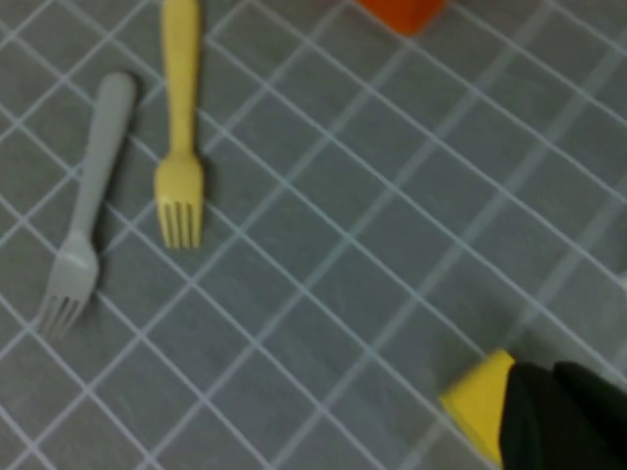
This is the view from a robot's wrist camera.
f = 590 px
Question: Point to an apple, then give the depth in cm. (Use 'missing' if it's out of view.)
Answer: missing

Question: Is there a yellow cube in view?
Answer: yes

